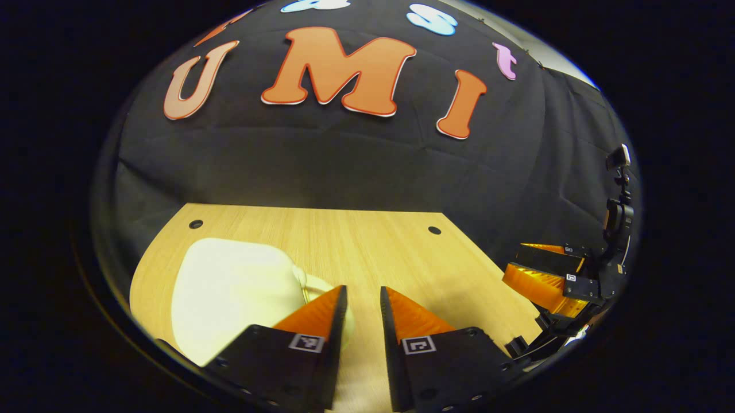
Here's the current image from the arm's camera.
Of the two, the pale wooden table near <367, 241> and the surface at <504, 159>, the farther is the surface at <504, 159>.
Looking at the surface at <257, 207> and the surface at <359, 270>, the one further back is the surface at <257, 207>.
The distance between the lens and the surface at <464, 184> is 739 mm.
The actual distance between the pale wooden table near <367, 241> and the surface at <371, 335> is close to 330 mm.
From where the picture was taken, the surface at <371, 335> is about 290 mm away.
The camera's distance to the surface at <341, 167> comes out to 571 mm.
